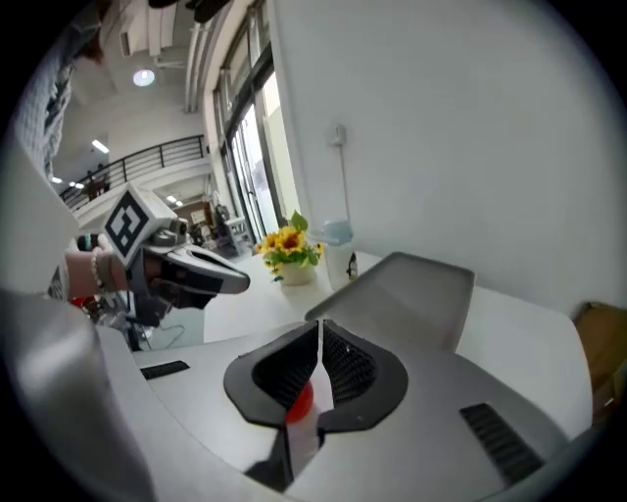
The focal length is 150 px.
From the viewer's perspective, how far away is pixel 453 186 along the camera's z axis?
345mm

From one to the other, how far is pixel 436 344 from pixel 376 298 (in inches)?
6.15

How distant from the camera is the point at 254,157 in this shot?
1889 millimetres

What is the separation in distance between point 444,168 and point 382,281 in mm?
403

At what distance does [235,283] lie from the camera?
0.166m

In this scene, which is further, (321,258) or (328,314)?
(321,258)

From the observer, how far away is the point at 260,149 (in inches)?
61.62

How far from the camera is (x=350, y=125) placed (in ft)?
1.659

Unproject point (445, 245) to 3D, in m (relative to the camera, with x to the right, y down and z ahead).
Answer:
(0.435, -0.007, 0.424)

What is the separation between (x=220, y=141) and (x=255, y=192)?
7.716ft

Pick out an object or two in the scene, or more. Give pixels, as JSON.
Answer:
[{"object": "apple", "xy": [301, 401]}]

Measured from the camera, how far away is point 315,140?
66.2cm

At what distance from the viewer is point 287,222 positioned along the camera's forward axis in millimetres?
1896

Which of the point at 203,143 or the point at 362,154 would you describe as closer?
the point at 362,154

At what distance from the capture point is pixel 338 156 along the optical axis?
0.615 metres

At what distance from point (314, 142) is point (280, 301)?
75.6 cm

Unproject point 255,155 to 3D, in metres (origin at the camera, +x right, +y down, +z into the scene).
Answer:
(-0.946, -1.346, 1.847)

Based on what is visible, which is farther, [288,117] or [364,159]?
[288,117]
